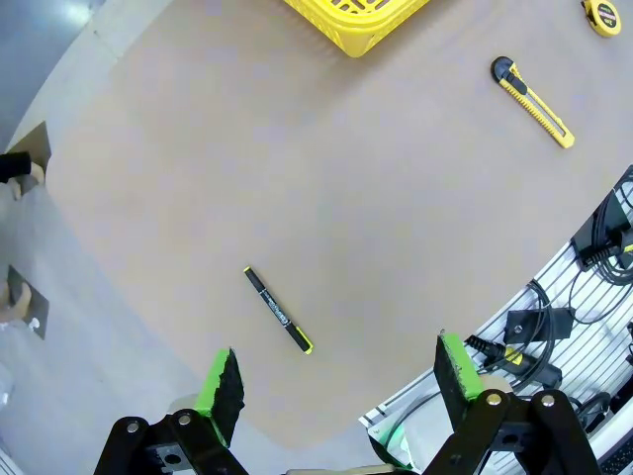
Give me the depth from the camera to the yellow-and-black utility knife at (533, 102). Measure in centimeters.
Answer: 36.4cm
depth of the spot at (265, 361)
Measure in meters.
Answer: 0.456m
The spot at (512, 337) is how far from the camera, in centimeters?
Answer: 54.9cm
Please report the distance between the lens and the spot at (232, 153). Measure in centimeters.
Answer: 41.2cm
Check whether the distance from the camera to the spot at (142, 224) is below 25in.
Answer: yes
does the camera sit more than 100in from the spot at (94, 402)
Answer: no
